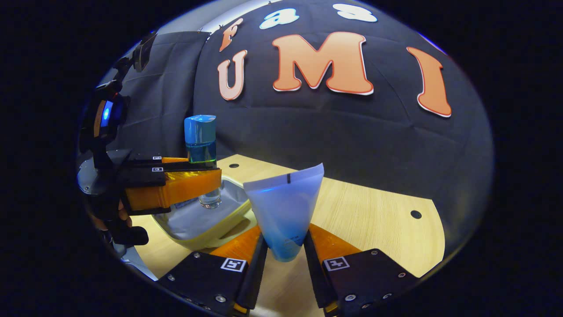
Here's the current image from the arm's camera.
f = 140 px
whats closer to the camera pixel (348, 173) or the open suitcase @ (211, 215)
open suitcase @ (211, 215)
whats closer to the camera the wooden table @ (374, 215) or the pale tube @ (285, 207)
pale tube
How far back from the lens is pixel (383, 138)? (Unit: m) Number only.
0.37
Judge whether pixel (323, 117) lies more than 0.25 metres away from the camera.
Yep.
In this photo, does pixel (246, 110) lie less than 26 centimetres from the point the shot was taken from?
Nope.
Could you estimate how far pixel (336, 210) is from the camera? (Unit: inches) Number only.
15
